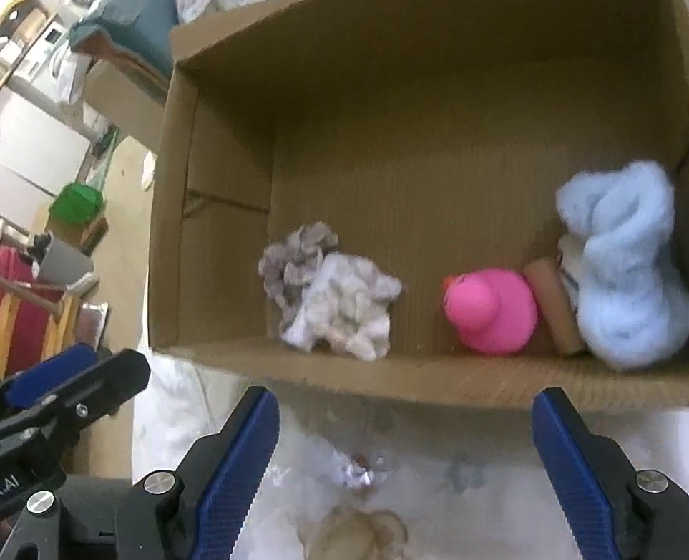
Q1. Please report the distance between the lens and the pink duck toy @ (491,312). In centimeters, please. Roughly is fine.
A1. 20 centimetres.

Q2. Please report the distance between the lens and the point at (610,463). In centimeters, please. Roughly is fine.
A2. 7 centimetres.

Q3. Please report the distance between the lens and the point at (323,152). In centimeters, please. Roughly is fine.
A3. 31 centimetres.

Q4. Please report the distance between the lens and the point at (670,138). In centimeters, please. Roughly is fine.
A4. 17 centimetres.

